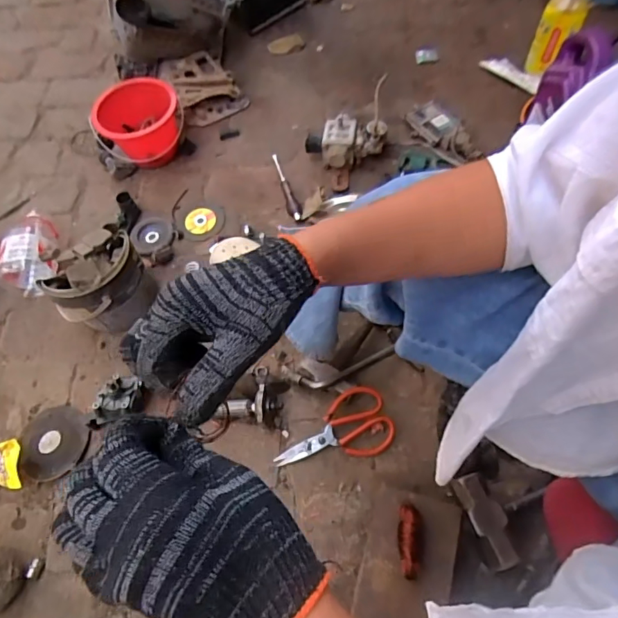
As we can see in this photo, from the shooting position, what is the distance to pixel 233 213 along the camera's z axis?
3.276 ft

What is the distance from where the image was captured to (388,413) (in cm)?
81.0

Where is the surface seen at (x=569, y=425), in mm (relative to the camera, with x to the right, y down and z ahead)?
(251, 114, 459)

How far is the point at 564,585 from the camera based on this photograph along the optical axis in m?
0.420

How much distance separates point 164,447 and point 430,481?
1.970 feet

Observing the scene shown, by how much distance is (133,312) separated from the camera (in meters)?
0.862

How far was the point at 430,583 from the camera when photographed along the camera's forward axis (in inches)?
24.45

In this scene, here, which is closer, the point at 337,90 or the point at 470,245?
the point at 470,245

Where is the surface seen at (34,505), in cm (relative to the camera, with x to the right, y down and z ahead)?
(-44.4, 31.8, 74.1)

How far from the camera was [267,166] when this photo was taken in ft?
3.556

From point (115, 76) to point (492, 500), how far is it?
1.243 metres

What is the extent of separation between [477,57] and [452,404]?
3.050 ft

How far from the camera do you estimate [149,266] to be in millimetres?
944

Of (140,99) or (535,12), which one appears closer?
(140,99)

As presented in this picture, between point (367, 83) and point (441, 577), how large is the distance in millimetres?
1086

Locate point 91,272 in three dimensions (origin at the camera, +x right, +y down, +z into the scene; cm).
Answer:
(-35.8, -5.8, 75.7)

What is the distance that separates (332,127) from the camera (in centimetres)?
101.5

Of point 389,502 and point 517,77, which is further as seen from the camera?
point 517,77

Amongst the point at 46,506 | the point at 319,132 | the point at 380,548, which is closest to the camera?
the point at 380,548

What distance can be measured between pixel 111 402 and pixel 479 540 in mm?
599

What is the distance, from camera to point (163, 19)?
1041 mm

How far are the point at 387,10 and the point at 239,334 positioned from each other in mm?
1383

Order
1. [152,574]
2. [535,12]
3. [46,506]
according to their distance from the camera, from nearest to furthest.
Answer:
[152,574]
[46,506]
[535,12]
